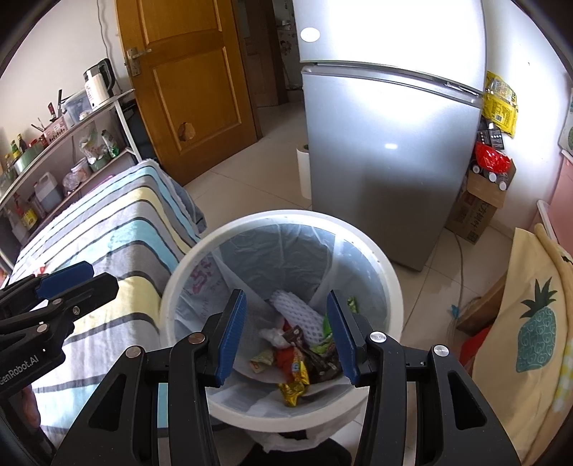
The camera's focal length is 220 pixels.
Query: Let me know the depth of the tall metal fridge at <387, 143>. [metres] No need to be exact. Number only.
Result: 0.47
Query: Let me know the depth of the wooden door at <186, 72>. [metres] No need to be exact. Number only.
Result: 0.92
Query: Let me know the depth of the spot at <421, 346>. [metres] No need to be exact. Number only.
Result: 0.52
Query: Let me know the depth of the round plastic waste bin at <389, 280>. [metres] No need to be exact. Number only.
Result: 0.19
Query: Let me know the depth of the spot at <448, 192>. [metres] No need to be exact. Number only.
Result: 0.43
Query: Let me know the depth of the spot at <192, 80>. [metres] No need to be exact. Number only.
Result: 0.99
